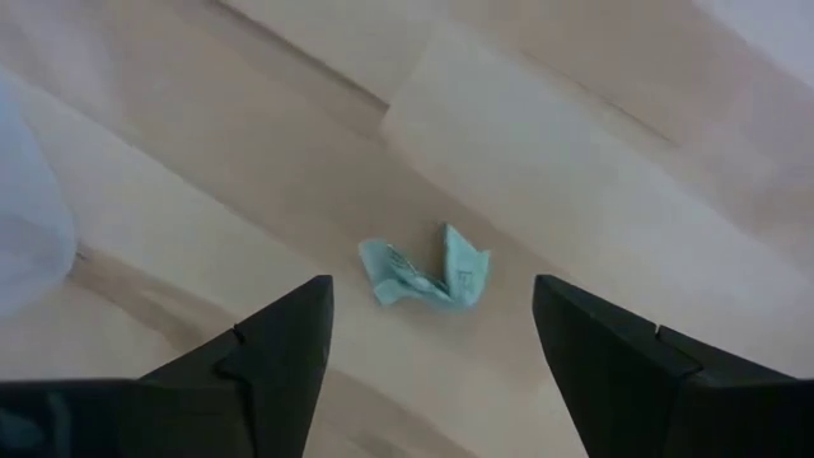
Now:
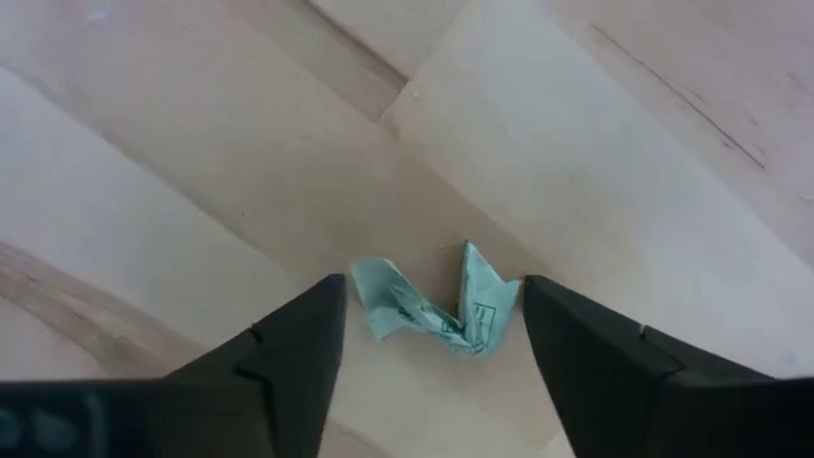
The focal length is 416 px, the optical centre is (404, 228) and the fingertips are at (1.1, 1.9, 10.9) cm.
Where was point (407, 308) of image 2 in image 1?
[403, 276]
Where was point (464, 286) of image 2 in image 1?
[447, 257]
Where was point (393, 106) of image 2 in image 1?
[380, 125]
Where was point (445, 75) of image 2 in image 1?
[414, 100]
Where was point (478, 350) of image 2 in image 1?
[460, 303]
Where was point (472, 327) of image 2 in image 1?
[455, 288]
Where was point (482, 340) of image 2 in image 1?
[462, 295]
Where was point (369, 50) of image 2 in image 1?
[356, 86]
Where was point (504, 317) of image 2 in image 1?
[480, 280]
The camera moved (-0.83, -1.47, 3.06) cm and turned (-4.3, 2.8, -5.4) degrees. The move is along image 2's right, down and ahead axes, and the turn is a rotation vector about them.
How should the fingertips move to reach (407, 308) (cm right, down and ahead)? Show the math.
Same point in image 1: (403, 276)
Lens distortion: small
With the camera's turn undone = (403, 276) rotated by (4.3, -2.8, 5.4) degrees = (380, 243)
Parallax in y = 243 − 308 = -65 px
Pixels from centre = 243 − 228 = 15 px
Depth = (focal length × move down − pixels from centre × move ahead) / parallax = (416 × (-1.47) − 15 × 3.06) / (-65) = (-611.52 − 45.9) / (-65) = -657.42 / (-65) = 10.1 cm
Right of the camera = (x − centre x) × depth / focal length = (407 − 404) × 10.1 / 416 = 0.1 cm
Down from the camera = (y − centre y) × depth / focal length = (308 − 228) × 10.1 / 416 = 1.9 cm
Offset = (right, down, depth) − fingertips = (0.1, 1.9, 10.1) − (1.1, 1.9, 10.9) = (-1.0, 0.0, -0.8) cm
Would closing now pinch that exact spot? yes
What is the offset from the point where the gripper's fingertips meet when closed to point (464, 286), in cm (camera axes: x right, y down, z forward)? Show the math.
Same point in image 1: (447, 257)
Lens distortion: small
With the camera's turn undone = (447, 257) rotated by (4.3, -2.8, 5.4) degrees = (425, 229)
Parallax in y = 229 − 286 = -57 px
Pixels from centre = 229 − 228 = 1 px
Depth = (focal length × move down − pixels from centre × move ahead) / parallax = (416 × (-1.47) − 1 × 3.06) / (-57) = (-611.52 − 3.06) / (-57) = -614.58 / (-57) = 10.8 cm
Right of the camera = (x − centre x) × depth / focal length = (464 − 404) × 10.8 / 416 = 1.6 cm
Down from the camera = (y − centre y) × depth / focal length = (286 − 228) × 10.8 / 416 = 1.5 cm
Offset = (right, down, depth) − fingertips = (1.6, 1.5, 10.8) − (1.1, 1.9, 10.9) = (0.5, -0.4, -0.1) cm
Would closing now pinch that exact spot? yes
